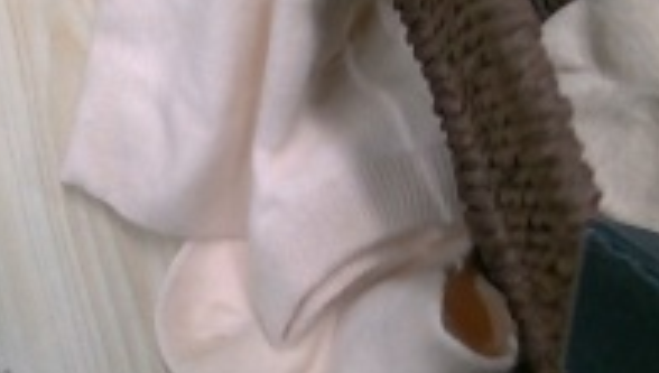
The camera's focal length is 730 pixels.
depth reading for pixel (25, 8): 21.9 centimeters
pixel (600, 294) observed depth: 8.9 centimeters
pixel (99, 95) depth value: 21.1 centimeters
